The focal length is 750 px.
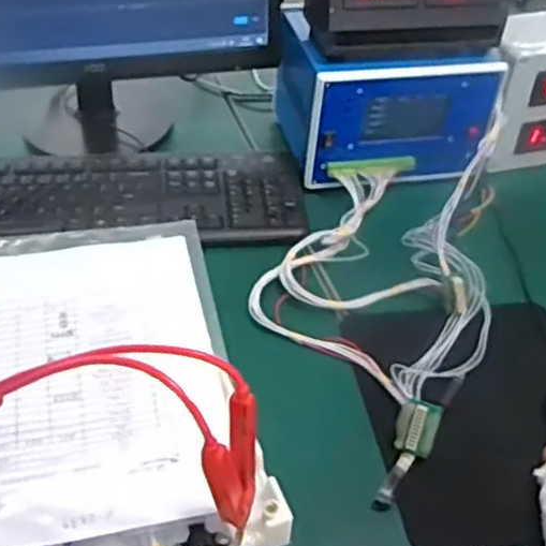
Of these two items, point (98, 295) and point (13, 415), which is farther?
point (98, 295)

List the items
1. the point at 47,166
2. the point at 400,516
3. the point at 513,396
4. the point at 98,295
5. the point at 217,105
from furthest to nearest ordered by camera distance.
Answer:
the point at 217,105
the point at 47,166
the point at 513,396
the point at 400,516
the point at 98,295

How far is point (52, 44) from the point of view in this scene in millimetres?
819

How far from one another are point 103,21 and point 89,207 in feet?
0.712

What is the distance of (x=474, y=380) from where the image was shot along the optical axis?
0.640m

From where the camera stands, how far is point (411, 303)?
0.711 m

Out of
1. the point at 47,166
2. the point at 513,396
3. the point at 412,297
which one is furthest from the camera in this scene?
the point at 47,166

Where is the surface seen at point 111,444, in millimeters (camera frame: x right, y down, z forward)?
(-85, 90, 390)

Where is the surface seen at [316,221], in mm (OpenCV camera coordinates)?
(45, -53, 776)

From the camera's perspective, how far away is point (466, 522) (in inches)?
21.55

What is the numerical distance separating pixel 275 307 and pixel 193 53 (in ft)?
1.132

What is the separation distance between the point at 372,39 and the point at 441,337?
30.9cm

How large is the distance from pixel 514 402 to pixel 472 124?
1.089 feet

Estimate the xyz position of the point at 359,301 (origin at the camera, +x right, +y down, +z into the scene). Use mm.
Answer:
(82, 27, 712)

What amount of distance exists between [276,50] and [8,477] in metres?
0.638

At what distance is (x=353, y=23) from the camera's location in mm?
739

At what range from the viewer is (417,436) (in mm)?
571

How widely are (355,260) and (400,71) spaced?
20.1 cm

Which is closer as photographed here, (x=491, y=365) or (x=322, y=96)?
(x=491, y=365)

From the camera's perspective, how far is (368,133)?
80.3 cm

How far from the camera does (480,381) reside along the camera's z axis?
637mm

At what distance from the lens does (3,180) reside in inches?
31.19

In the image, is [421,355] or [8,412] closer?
[8,412]
